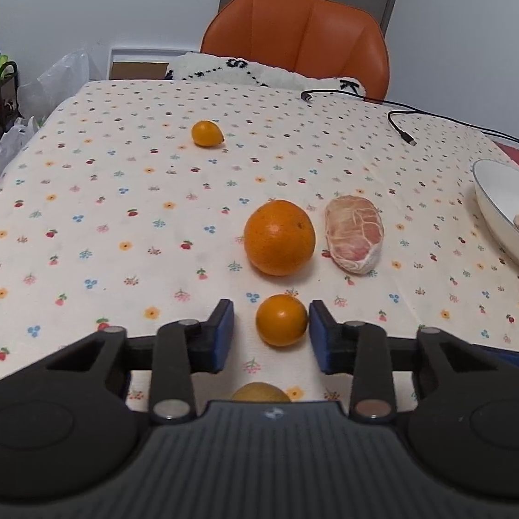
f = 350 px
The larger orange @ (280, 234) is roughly 4 centimeters across.
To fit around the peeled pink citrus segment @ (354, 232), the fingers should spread 4 centimeters.
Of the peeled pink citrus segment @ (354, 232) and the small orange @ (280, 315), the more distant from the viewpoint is the peeled pink citrus segment.
